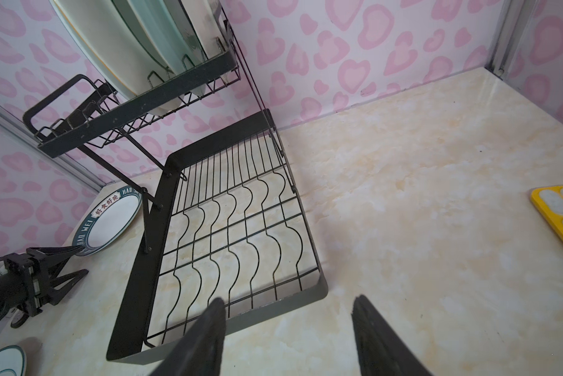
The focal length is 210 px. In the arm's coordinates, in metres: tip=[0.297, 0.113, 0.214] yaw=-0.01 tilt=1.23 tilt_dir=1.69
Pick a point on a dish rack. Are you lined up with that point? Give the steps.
Dish rack: pixel (227, 243)
Spot straight below the gripper: (348, 358)
Offset right in the image ≈ -0.176 m
Offset up in the image ≈ 0.157 m
Image right, in the arm's axes = (cos(yaw), sin(yaw)) = (cos(-0.01), sin(-0.01)) = (1.000, -0.010)
Image up, in the arm's axes = (-sin(yaw), cos(yaw)) = (0.010, 1.000)
Move = offset right × image right + offset up × image up = -0.176 × (1.000, -0.010) + 0.157 × (0.010, 1.000) = (-0.174, 0.159) m
Target = tip + move = (0.297, 0.113) + (-0.174, 0.159) = (0.123, 0.272) m
Length of the move = √((-0.174)² + 0.159²) = 0.236 m
Lined up (within 0.02 m)? 0.236 ≥ 0.02, so no
